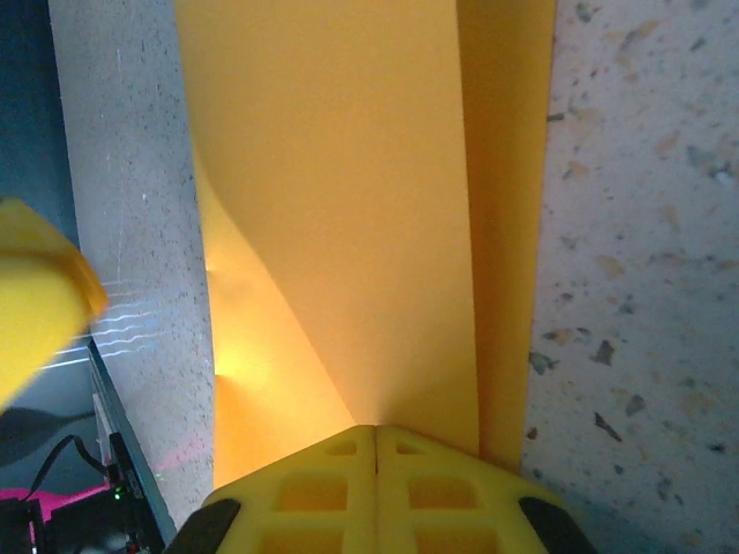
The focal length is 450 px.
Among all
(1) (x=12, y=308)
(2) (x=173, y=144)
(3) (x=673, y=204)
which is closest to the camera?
(3) (x=673, y=204)

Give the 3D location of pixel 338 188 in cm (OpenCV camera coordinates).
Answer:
(-0.6, -1.8, 9.0)

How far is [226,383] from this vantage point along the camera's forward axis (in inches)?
5.65

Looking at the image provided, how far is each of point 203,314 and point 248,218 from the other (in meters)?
0.09

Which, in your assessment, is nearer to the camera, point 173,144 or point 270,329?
point 270,329

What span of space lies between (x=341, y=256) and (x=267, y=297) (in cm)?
3.4

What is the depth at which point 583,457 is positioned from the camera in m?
0.06

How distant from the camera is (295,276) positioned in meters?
0.11

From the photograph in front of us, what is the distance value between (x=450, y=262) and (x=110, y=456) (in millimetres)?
552

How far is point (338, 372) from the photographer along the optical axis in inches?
3.95

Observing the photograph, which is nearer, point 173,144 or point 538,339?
point 538,339

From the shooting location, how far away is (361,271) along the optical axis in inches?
3.48

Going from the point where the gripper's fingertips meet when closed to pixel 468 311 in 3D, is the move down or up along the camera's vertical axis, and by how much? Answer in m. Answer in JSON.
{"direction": "up", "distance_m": 0.030}

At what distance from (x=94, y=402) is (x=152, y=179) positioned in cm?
58.9

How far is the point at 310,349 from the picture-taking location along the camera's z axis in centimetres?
10.7

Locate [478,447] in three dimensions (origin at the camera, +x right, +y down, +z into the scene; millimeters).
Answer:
(18, 28, 76)

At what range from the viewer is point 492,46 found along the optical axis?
0.203 ft

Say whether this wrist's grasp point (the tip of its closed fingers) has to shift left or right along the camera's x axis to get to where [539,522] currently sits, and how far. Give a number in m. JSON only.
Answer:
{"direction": "right", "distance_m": 0.020}

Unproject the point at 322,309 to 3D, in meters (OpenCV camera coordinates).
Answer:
(-0.011, 0.006, 0.101)

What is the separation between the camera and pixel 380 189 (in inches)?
3.21

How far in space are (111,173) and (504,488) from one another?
345 millimetres

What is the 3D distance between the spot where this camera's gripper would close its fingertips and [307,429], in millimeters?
29

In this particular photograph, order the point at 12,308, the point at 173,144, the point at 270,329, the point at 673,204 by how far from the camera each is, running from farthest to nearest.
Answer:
the point at 173,144 > the point at 270,329 > the point at 12,308 > the point at 673,204

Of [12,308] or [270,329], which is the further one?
[270,329]

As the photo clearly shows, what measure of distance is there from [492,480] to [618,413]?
0.070 feet

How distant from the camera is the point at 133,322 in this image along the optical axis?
1.083 feet

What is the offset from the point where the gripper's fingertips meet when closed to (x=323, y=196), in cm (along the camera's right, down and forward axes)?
(-1.1, -5.2, 0.1)
